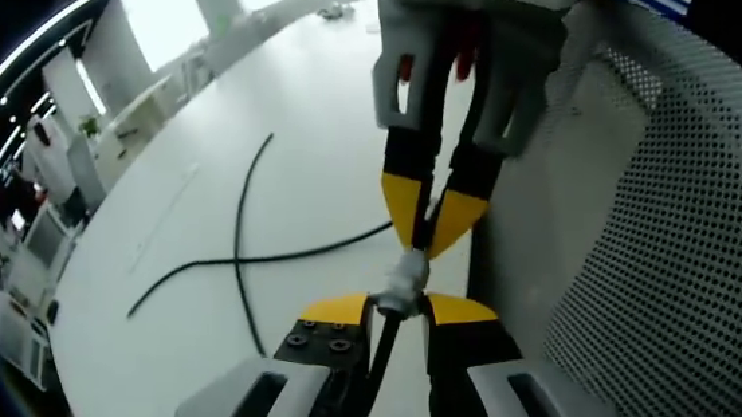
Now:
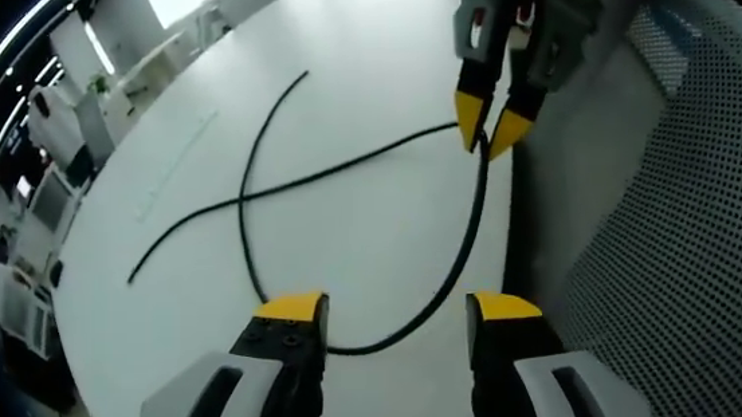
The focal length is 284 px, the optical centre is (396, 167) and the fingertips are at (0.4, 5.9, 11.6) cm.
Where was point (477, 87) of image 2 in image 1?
[410, 167]
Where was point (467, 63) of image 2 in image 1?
[395, 134]
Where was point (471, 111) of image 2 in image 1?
[406, 200]
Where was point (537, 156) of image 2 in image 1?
[499, 236]
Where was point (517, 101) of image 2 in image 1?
[462, 176]
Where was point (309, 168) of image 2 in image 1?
[297, 244]
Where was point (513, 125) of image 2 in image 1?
[462, 208]
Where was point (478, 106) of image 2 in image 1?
[415, 192]
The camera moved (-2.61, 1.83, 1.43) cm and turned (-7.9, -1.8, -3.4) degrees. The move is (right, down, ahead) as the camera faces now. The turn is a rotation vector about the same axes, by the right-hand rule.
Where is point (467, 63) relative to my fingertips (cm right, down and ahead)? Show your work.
Same point in image 1: (395, 134)
Lens distortion: too large to triangulate
Depth ~ 16.7 cm
Right of the camera ~ 4.5 cm
Down from the camera ~ -6.5 cm
Offset = (right, down, depth) - fingertips = (4.5, -6.5, 16.7) - (0.4, 5.9, 11.6) = (4.1, -12.4, 5.1) cm
Would closing now pinch that exact spot? no
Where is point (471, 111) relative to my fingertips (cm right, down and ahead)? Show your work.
Same point in image 1: (406, 200)
Lens distortion: too large to triangulate
Depth ~ 18.0 cm
Right of the camera ~ 4.9 cm
Down from the camera ~ -3.6 cm
Offset = (right, down, depth) - fingertips = (4.9, -3.6, 18.0) - (0.4, 5.9, 11.6) = (4.5, -9.5, 6.4) cm
Would closing now pinch that exact spot? no
